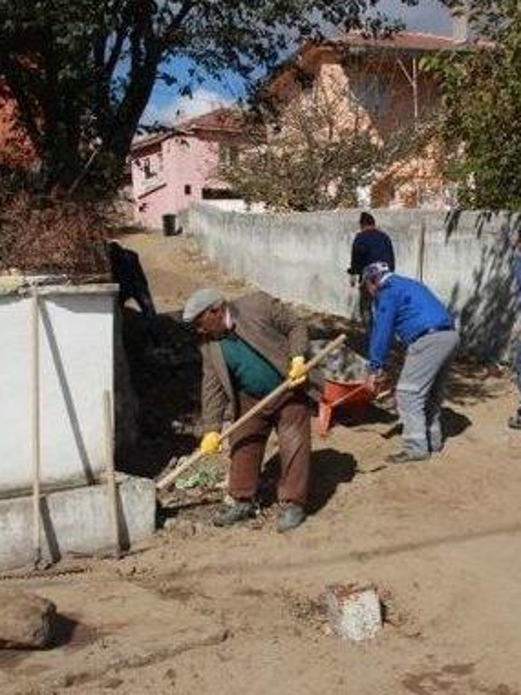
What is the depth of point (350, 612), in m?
4.91
